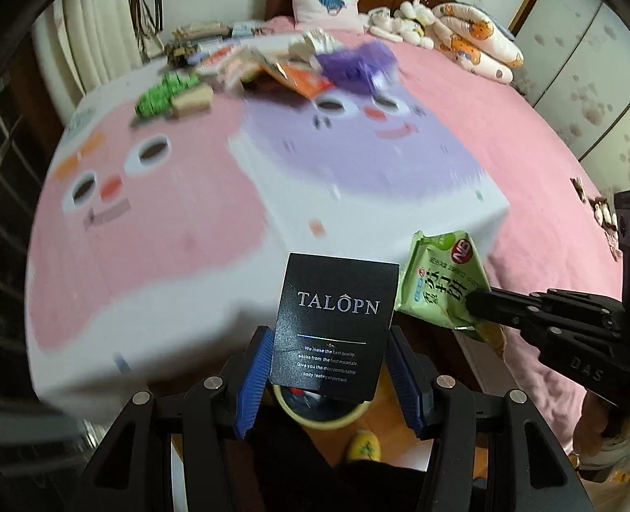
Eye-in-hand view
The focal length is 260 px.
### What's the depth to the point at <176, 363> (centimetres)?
About 18.0 cm.

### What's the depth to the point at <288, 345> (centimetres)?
About 11.1 cm.

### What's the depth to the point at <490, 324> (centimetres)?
About 13.5 cm.

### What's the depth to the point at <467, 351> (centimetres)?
About 60.3 cm.

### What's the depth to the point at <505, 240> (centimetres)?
About 45.2 cm.

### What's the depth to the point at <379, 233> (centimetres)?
About 23.1 cm.

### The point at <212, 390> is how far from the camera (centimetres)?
About 6.7 cm.

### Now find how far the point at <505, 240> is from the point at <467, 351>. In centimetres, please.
About 34.6 cm.

